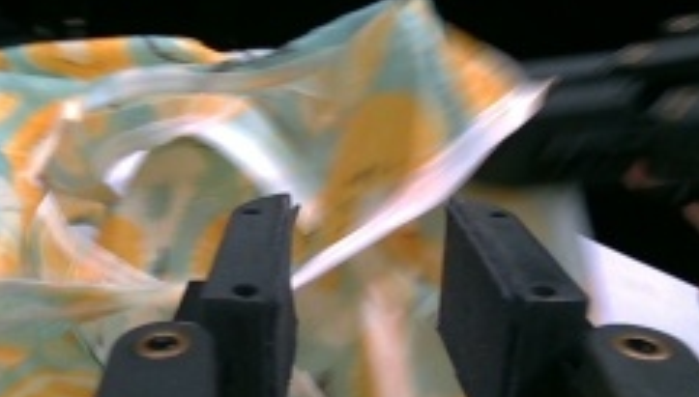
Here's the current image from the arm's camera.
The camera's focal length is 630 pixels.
**Which has the larger distance to the camera, point x=549, y=120 or point x=668, y=47?**
point x=668, y=47

**Camera-to-point x=555, y=360 range?**
3.0 in

**how far apart point x=598, y=70 and point x=668, y=47**
0.9 in

**Looking at this photo, what's the depth of point x=598, y=70?**
6.6 in

**Which would the camera see as farther away: point x=677, y=328 or point x=575, y=76?**
point x=677, y=328

**distance from point x=555, y=360 to point x=677, y=328?**
13.8 in

